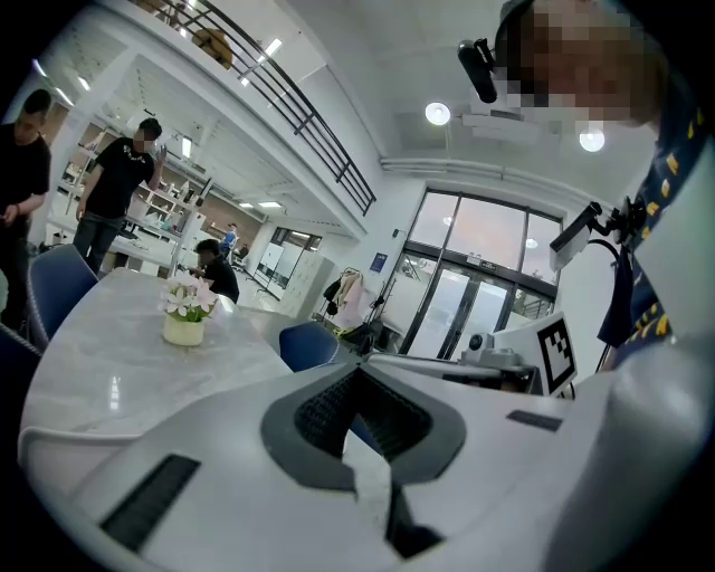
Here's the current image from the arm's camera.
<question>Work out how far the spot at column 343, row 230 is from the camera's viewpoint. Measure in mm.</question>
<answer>4355 millimeters.</answer>
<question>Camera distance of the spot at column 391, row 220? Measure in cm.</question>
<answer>392.6 centimeters.</answer>
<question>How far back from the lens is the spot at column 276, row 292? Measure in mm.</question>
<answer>4816 millimeters.</answer>
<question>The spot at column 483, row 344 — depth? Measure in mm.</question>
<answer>148 millimeters.</answer>
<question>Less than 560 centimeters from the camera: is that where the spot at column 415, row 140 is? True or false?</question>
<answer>True.</answer>
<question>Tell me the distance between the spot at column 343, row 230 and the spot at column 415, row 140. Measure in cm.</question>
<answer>294.5 centimeters.</answer>
